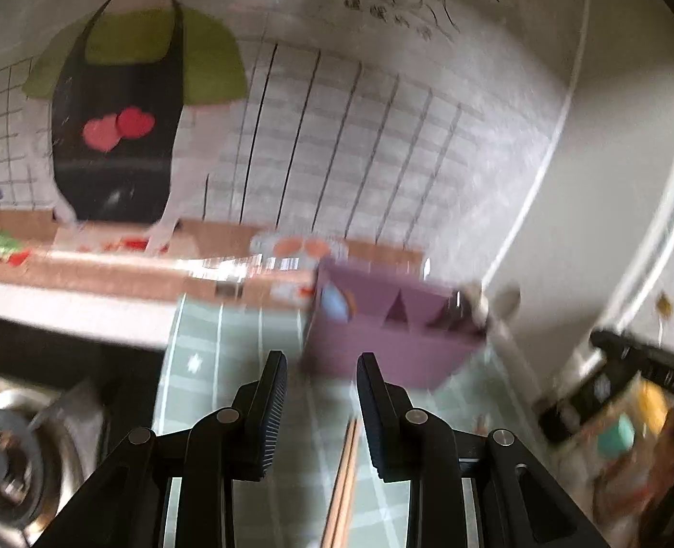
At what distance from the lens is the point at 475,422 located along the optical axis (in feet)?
1.027

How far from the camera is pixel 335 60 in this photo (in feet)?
0.736

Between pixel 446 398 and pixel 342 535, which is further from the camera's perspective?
pixel 446 398

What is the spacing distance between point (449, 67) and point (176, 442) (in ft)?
1.188

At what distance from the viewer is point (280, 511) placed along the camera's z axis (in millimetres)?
186

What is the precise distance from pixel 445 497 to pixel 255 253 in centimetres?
31.9

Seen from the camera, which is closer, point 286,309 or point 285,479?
point 285,479

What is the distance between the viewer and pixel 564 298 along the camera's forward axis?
309 millimetres

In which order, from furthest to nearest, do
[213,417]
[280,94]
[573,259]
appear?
1. [573,259]
2. [280,94]
3. [213,417]

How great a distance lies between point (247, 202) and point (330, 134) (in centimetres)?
11.1

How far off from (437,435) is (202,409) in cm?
24.4

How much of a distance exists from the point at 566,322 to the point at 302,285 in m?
0.355

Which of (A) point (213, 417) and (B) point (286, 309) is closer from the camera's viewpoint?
(A) point (213, 417)

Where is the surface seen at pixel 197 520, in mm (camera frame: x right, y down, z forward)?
(-27, 48, 38)

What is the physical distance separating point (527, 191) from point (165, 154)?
0.468 metres

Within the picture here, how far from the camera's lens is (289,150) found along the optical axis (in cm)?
27.2

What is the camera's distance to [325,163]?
28.9 centimetres

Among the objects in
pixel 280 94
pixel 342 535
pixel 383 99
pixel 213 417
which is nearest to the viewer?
pixel 213 417

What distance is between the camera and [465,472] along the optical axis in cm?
6.1

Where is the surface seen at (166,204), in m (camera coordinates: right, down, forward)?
(-0.179, -0.076, 0.270)

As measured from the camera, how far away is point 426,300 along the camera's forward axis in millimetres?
338

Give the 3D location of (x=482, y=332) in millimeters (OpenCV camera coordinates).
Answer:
(163, 64, 298)

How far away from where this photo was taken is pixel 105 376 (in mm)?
218
